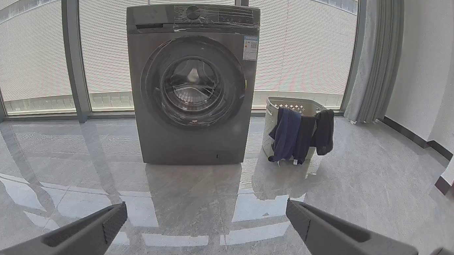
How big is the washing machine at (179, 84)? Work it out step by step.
Physical size ≈ 57.4 cm
Opposite edges: (131, 84), (254, 84)
Size in the image = 254 − 131 = 123 px
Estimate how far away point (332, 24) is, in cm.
137.3
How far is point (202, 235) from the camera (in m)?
0.586
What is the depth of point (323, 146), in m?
0.861
